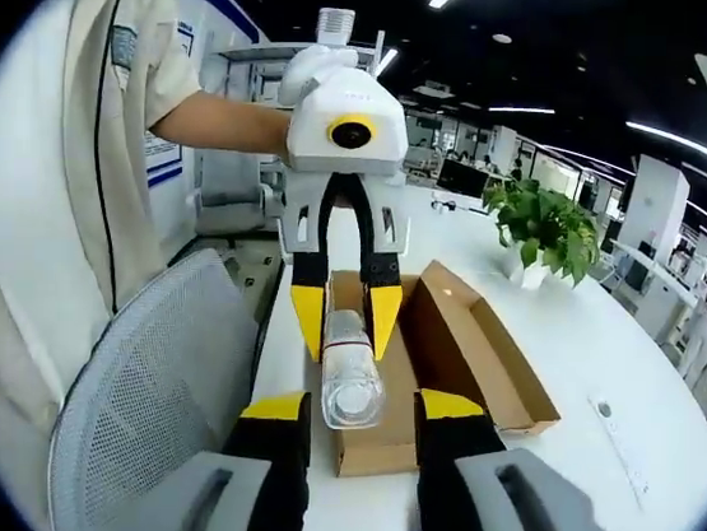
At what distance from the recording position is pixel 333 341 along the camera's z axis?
0.144 meters

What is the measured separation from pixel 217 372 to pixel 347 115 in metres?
0.317

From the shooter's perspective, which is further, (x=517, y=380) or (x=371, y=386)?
(x=517, y=380)

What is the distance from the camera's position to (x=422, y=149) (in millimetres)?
5497

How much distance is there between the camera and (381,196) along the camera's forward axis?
0.179 meters

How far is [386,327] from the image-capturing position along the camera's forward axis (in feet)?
0.526

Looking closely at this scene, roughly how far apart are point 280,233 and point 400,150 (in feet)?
0.305

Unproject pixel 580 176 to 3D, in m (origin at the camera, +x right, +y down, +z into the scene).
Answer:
(5.103, -2.102, 4.208)

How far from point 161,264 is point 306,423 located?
276mm

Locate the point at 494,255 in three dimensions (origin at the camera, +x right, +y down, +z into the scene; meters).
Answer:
(0.483, -0.038, 0.829)

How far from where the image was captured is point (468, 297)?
486 mm

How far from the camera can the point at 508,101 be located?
4.275m

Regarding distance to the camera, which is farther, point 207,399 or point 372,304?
point 207,399

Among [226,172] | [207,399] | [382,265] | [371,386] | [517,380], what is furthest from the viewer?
[226,172]

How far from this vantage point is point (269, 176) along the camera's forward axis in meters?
2.273

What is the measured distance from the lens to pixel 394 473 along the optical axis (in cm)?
22.9

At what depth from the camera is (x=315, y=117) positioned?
0.436 ft

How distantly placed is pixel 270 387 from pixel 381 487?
19.1 cm

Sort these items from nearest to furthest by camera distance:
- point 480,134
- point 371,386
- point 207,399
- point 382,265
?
point 371,386
point 382,265
point 207,399
point 480,134

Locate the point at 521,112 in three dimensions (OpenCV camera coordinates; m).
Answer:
(3.818, -3.583, 4.541)

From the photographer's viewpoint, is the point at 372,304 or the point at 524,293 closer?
the point at 372,304

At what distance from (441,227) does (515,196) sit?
419 millimetres

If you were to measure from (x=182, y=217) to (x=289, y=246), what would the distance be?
2.390 m
